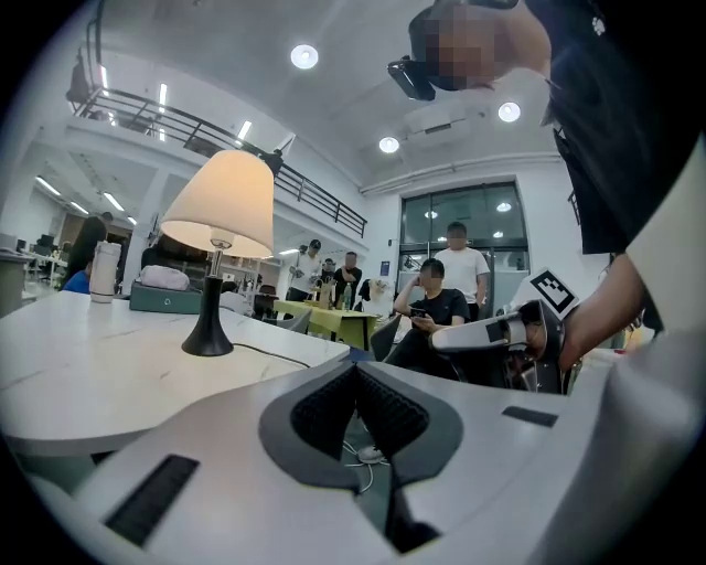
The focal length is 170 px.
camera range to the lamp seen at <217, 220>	180 millimeters
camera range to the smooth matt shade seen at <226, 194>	194 millimeters
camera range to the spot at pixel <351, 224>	5008 millimeters
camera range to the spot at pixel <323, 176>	4120 millimeters
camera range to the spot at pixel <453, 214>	4080 millimeters
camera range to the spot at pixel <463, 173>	3591 millimeters
